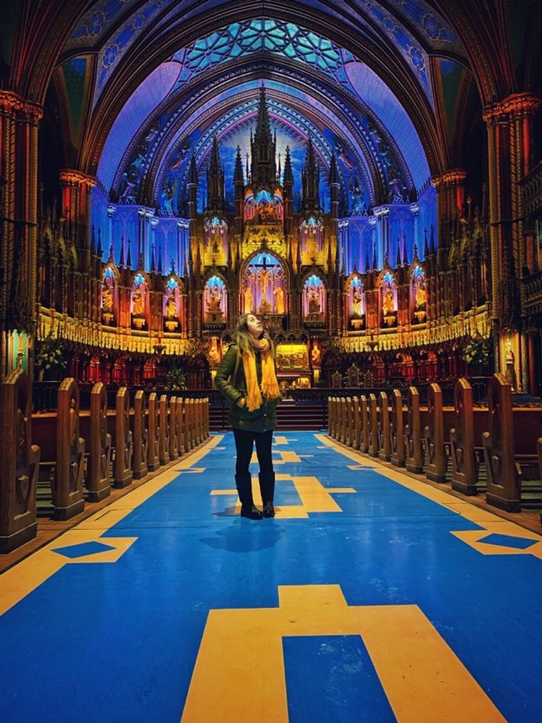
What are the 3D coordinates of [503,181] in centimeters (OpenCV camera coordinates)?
(731, -565, 1781)

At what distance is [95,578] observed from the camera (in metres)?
3.54

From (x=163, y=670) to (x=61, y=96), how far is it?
25535mm

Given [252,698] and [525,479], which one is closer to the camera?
[252,698]

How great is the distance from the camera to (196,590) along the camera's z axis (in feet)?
10.9

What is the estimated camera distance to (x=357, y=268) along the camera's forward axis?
1184 inches

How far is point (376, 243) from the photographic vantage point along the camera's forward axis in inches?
1161

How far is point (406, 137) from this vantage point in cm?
2722

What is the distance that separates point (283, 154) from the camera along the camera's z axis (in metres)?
33.6

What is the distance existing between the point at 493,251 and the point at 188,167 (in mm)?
19533

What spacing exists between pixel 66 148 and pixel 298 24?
484 inches

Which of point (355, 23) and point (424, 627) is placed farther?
point (355, 23)

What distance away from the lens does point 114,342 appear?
85.0 ft

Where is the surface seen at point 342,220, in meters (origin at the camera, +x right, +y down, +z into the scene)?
(3.88, -7.64, 30.67)

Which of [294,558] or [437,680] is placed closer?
[437,680]

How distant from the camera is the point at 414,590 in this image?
3.29 m

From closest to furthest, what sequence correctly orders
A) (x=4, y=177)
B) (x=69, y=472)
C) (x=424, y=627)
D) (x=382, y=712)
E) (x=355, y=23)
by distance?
(x=382, y=712)
(x=424, y=627)
(x=69, y=472)
(x=4, y=177)
(x=355, y=23)

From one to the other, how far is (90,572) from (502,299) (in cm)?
1624

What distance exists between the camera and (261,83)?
102 feet

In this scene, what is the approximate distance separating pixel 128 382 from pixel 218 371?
892 inches

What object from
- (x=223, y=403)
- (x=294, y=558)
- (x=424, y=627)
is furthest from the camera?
(x=223, y=403)

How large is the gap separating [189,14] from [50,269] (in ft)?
44.9

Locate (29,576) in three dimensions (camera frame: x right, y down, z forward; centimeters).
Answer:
(-153, 136, 358)
